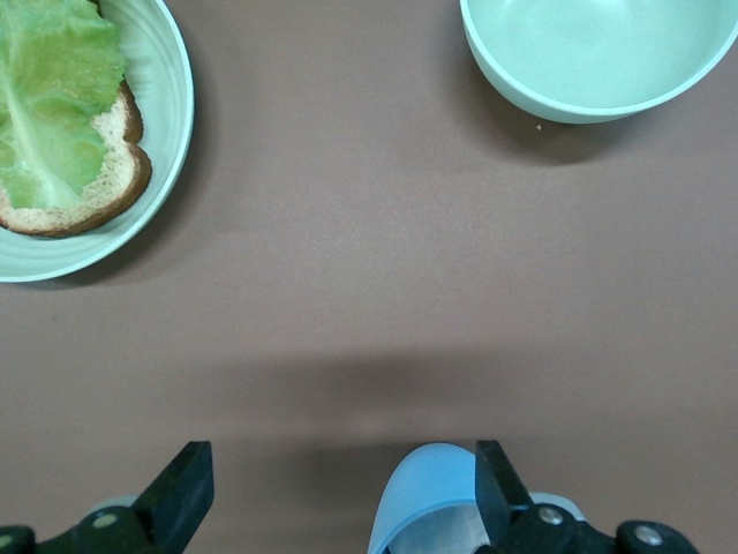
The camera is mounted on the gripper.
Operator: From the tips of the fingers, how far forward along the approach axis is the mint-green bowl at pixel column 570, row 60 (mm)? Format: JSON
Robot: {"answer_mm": 104}
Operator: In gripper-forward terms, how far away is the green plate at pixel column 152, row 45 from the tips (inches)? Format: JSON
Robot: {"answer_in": 4.6}
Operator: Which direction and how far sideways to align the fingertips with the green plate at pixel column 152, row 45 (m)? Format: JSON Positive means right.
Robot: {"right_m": -0.121}
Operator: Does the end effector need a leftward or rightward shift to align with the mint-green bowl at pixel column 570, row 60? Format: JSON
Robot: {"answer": "right"}
